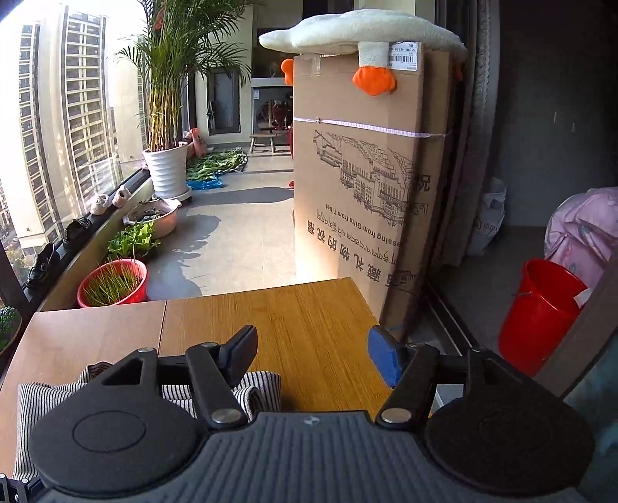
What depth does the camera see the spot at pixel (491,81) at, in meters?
0.823 m

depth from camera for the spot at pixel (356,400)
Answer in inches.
10.2 in

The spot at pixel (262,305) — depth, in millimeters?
369 mm

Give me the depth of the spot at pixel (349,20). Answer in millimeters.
430 mm

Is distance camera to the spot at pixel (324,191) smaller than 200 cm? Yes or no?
yes

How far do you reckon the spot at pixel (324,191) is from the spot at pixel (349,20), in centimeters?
49.7 cm

